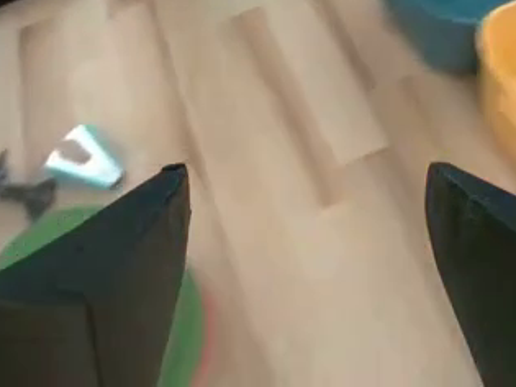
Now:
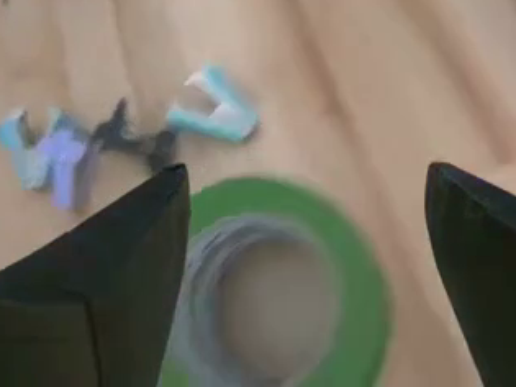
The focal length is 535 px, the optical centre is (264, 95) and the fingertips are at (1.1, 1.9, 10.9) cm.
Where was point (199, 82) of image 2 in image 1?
[76, 137]
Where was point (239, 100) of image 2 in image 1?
[109, 152]
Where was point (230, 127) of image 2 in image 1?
[99, 175]
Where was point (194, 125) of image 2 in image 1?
[69, 174]
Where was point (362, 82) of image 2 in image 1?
[218, 137]
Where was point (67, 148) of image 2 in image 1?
out of view
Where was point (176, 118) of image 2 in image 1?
[53, 168]
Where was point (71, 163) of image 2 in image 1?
out of view
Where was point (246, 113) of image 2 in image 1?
[114, 163]
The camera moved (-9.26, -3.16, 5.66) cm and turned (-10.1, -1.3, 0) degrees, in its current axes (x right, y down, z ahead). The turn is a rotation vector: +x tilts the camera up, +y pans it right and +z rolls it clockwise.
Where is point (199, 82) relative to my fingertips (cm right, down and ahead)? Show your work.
In image 1: (76, 137)
Lens distortion: small
With the camera's turn undone = (76, 137) rotated by (10.1, 1.3, 0) degrees = (89, 42)
Parallax in x = 89 - 199 = -110 px
Pixels from centre = 89 - 264 = -175 px
Depth = (focal length * move right - pixels from centre * move ahead) / parallax = (535 * (-9.26) - (-175) * 5.66) / (-110) = (-4954.1 - (-990.5)) / (-110) = -3963.6 / (-110) = 36.0 cm
Right of the camera = (x - centre x) * depth / focal length = (199 - 264) * 36.0 / 535 = -4.4 cm
Down from the camera = (y - centre y) * depth / focal length = (82 - 95) * 36.0 / 535 = -0.9 cm
From the fingertips = (right, down, depth) - fingertips = (-4.4, -0.9, 36.0) - (1.1, 1.9, 10.9) = (-5.5, -2.8, 25.1) cm
Is that point where the fingertips would close? no
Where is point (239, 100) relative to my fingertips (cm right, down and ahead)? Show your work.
In image 1: (109, 152)
Lens distortion: small
With the camera's turn undone = (109, 152) rotated by (10.1, 1.3, 0) degrees = (123, 57)
Parallax in x = 123 - 239 = -116 px
Pixels from centre = 123 - 264 = -141 px
Depth = (focal length * move right - pixels from centre * move ahead) / parallax = (535 * (-9.26) - (-141) * 5.66) / (-116) = (-4954.1 - (-798.06)) / (-116) = -4156.04 / (-116) = 35.8 cm
Right of the camera = (x - centre x) * depth / focal length = (239 - 264) * 35.8 / 535 = -1.7 cm
Down from the camera = (y - centre y) * depth / focal length = (100 - 95) * 35.8 / 535 = 0.3 cm
From the fingertips = (right, down, depth) - fingertips = (-1.7, 0.3, 35.8) - (1.1, 1.9, 10.9) = (-2.8, -1.6, 24.9) cm
Is that point where the fingertips would close? no
